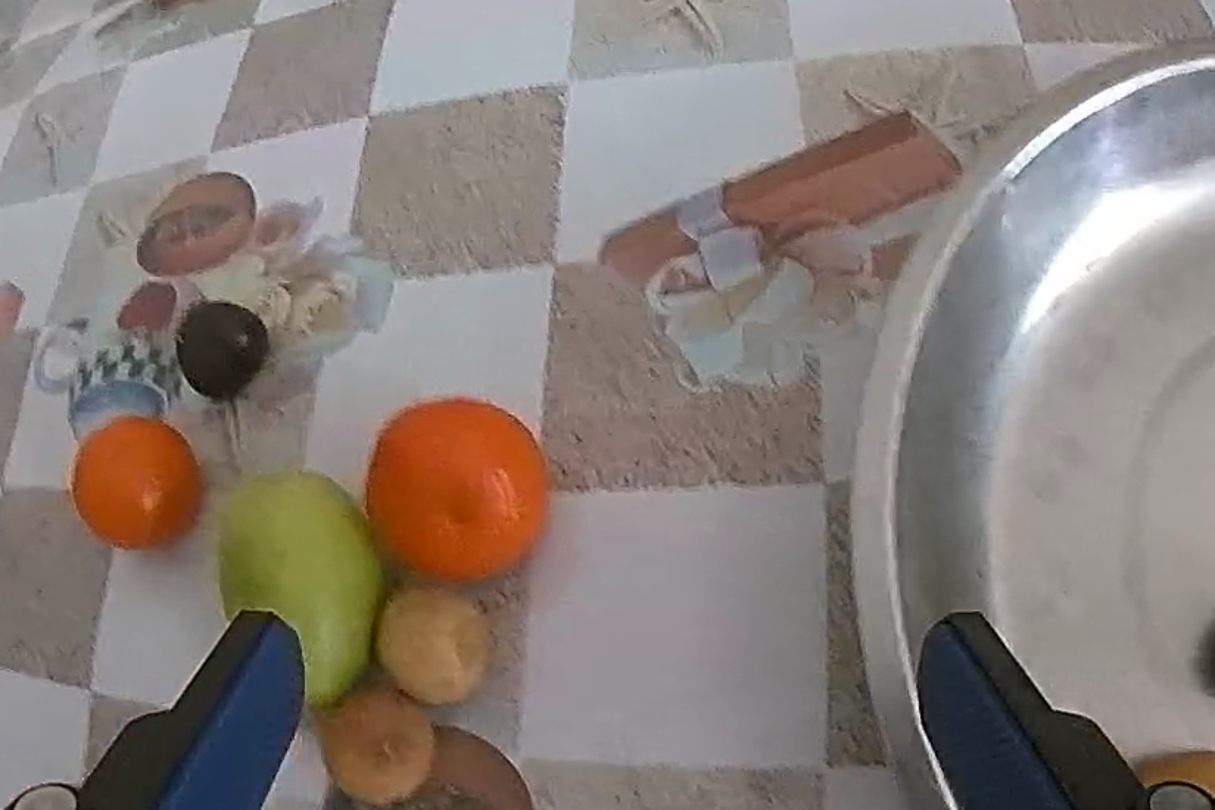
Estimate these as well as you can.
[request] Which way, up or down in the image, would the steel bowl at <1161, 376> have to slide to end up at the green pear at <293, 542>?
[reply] down
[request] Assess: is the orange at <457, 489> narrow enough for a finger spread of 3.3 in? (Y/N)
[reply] Y
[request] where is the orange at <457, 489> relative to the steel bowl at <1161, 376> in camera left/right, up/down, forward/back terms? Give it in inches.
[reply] left 6.2 in, down 0.9 in, forward 0.1 in
